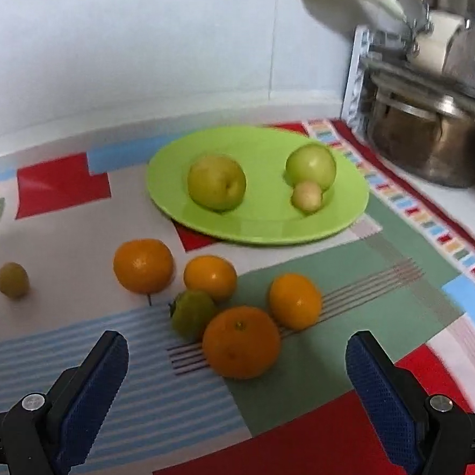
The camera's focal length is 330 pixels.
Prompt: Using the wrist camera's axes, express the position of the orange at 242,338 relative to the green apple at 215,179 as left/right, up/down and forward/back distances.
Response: Right by 2.0 cm; down by 10.0 cm; back by 10.0 cm.

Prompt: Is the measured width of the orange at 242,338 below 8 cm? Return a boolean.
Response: True

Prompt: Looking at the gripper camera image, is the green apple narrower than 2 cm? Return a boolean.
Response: False

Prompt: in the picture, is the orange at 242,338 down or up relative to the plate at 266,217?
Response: Down.

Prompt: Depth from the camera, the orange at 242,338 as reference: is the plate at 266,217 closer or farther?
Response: Farther.

